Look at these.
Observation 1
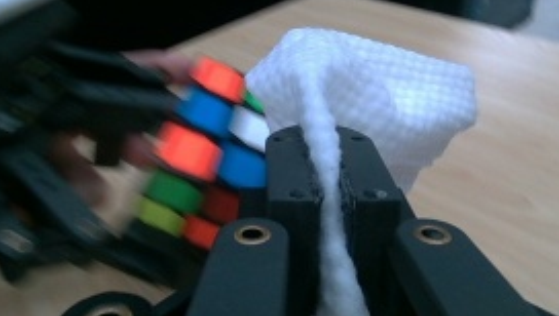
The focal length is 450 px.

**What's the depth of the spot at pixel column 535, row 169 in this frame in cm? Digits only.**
31.6

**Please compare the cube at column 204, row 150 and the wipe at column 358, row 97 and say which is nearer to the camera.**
wipe

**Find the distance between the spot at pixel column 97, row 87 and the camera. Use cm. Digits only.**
19.6

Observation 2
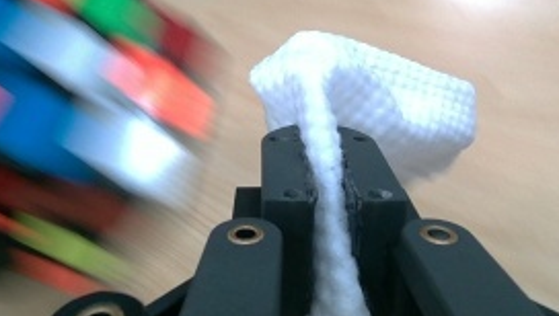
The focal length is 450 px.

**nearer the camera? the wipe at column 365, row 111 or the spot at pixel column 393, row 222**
spot at pixel column 393, row 222

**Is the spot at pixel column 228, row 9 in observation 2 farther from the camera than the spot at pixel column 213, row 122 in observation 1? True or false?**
True.

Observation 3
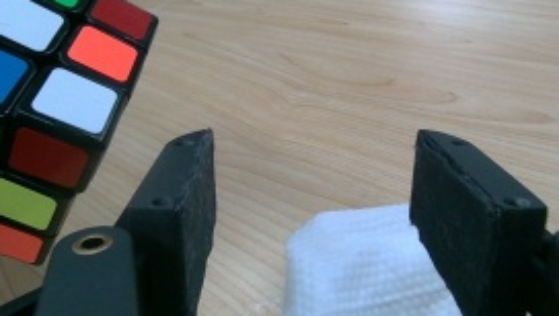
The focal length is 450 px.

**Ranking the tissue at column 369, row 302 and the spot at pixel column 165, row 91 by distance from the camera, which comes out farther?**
spot at pixel column 165, row 91

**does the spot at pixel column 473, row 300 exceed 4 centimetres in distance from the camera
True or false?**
True.

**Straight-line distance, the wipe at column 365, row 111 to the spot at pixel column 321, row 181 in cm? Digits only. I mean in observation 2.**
5.7

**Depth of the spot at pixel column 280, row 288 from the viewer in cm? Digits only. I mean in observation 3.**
19.6

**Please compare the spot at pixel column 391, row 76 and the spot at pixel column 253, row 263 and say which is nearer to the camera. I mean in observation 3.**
spot at pixel column 253, row 263

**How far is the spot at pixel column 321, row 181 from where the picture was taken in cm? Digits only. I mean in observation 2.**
9.3

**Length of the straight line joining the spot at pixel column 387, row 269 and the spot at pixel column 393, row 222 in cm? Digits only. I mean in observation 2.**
0.9

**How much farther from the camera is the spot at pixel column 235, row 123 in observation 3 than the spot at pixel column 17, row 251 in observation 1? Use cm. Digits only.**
15.0

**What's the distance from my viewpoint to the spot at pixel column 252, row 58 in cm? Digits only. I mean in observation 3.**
35.1

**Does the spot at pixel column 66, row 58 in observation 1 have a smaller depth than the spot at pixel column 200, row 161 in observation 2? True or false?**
True.

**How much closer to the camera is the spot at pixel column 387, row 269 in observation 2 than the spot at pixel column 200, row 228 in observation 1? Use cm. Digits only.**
8.9

